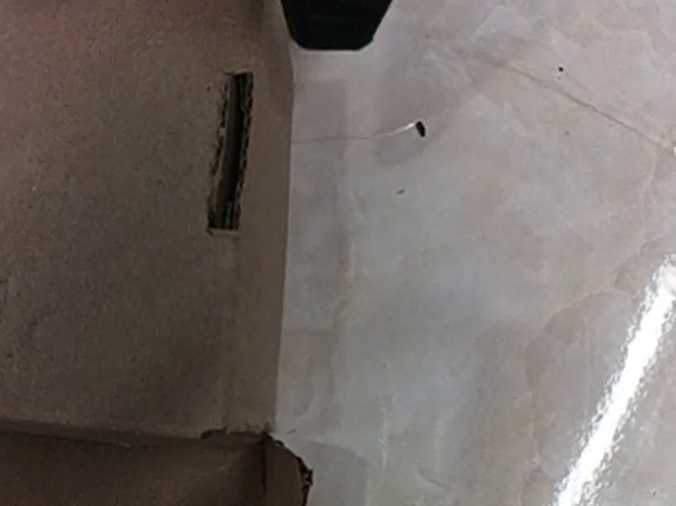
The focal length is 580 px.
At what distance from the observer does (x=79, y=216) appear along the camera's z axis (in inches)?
3.60

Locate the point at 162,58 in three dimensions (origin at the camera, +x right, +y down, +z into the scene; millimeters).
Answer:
(-32, -36, 100)

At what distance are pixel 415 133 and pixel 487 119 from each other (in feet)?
0.069

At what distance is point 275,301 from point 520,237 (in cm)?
6.4

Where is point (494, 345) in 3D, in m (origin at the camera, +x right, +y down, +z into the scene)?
(0.038, 0.022, 0.135)

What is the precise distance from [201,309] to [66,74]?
0.181ft

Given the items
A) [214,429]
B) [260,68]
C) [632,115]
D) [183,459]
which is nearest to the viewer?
[214,429]

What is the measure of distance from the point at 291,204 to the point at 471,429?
7.1cm

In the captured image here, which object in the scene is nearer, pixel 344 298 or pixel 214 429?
pixel 214 429

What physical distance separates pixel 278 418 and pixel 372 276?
41mm

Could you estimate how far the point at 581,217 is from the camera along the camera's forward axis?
0.471 ft

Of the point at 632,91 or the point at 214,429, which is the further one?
the point at 632,91

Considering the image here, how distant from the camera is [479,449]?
0.128 meters

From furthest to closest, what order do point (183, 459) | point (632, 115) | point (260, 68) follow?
point (632, 115), point (183, 459), point (260, 68)

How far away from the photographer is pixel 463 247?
0.143 meters

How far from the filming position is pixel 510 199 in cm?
14.6

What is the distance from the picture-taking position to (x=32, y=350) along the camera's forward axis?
0.085 meters

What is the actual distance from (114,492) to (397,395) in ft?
0.235

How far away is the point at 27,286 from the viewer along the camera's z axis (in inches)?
3.48

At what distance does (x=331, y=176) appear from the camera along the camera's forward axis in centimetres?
15.0

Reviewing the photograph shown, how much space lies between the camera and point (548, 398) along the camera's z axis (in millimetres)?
130

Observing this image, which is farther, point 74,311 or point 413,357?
point 413,357

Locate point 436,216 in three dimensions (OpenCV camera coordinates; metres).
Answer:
(0.025, -0.009, 0.145)
